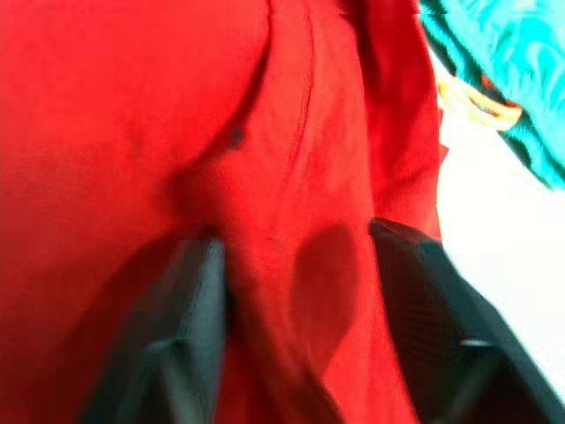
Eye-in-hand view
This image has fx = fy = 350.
The spot at (86,76) sits 95 mm from the camera.
From the viewpoint of this photo, the spot at (457,56) is 258 mm away.
The spot at (202,360) has a depth from the camera of 65 mm.
The actual distance between the spot at (492,166) and the spot at (461,334) is close to 221 mm.
The spot at (461,334) sits 60 mm from the camera.
The distance from the camera to the spot at (492,166) exceeds that to the spot at (418,133) by 92 mm.
The camera sees the spot at (175,198) at a depth of 90 mm.
